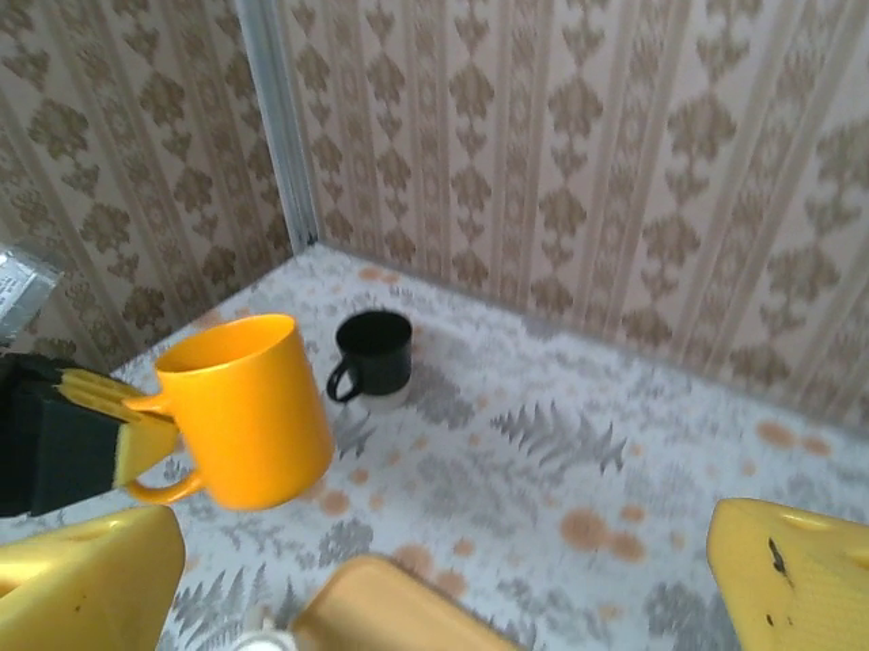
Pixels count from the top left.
In order to align with the orange mug at x=239, y=393, should the arm translate left or right?
left
Side offset from my fingertips to the handle at x=192, y=484? Report lengths in meters. Just the number. Use signs: + is right.
-0.142
Project the fingertip-to-orange mug at x=239, y=393 vector onto the approach axis: how long is it? Report lengths in meters. Just the number.
0.164
What is the forward (approach-axis) distance from the jaw tips to the handle at x=192, y=484? Report lengths in meters. Just the number.
0.167
